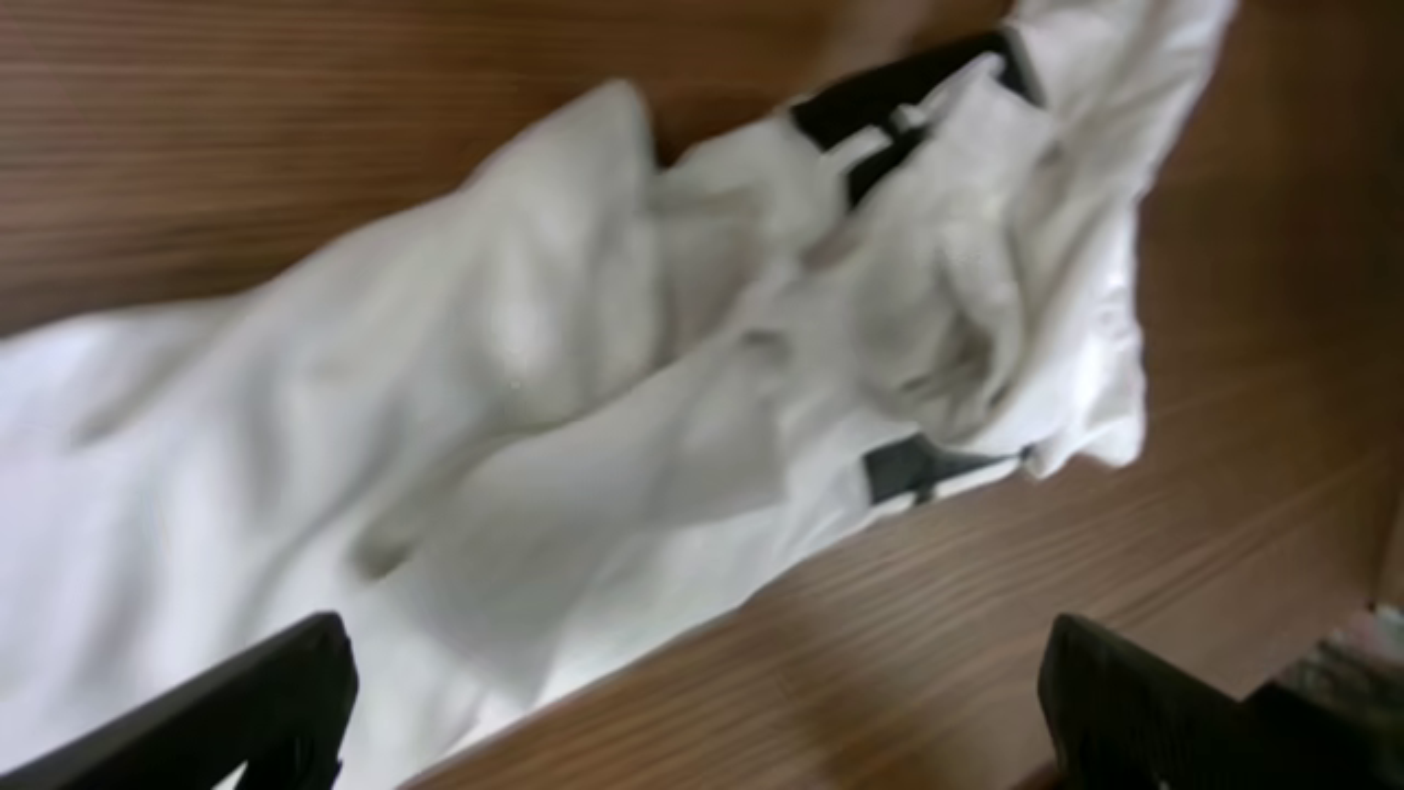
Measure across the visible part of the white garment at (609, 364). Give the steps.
True span ≈ 16.1 cm
Edge pixels: (514, 139), (715, 614)
Span in pixels = sqrt((715 - 514)^2 + (614 - 139)^2) = 516 px
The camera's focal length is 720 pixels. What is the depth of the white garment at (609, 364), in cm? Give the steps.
Depth = focal length * true span / span in pixels = 720 * 16.1 / 516 = 22.5 cm
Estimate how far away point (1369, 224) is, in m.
0.47
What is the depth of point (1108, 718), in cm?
8.0
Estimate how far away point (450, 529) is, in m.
0.20
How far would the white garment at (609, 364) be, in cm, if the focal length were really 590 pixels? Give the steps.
Depth = focal length * true span / span in pixels = 590 * 16.1 / 516 = 18.4 cm
